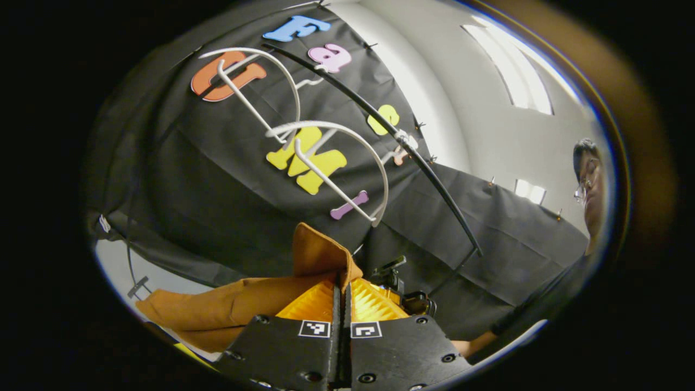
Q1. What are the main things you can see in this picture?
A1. Colourful letters, black cloth, curved rods, brown fabric, a gripper, a person

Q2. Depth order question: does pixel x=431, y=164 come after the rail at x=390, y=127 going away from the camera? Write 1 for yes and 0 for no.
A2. 1

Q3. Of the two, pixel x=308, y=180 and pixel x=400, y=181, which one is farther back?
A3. pixel x=400, y=181

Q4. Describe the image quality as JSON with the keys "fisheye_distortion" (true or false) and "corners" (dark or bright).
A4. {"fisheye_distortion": true, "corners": "dark"}

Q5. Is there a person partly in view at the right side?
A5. Yes, partly in view.

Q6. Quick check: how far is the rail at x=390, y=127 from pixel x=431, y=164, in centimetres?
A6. 103.3

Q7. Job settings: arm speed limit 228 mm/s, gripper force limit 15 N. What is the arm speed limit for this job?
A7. The arm speed limit is 228 mm/s.

